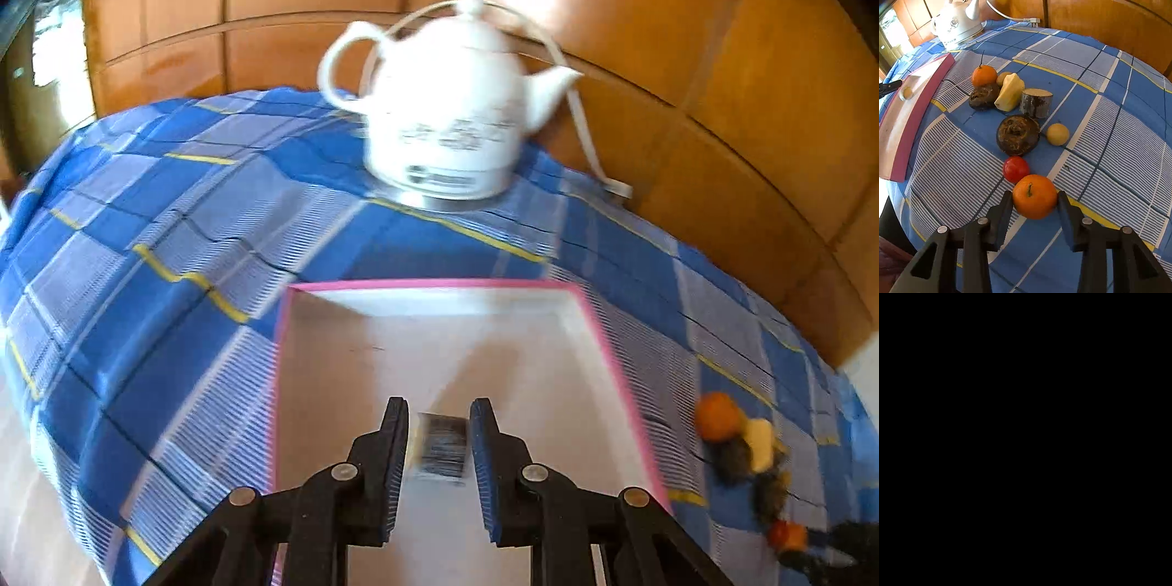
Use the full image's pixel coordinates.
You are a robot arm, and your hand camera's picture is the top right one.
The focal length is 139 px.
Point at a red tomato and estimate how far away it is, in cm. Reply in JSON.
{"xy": [1015, 169], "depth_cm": 12.6}
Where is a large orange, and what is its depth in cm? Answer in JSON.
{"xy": [1035, 196], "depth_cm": 10.3}
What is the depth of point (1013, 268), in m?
0.106
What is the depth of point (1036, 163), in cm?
14.7
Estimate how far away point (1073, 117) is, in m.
0.164
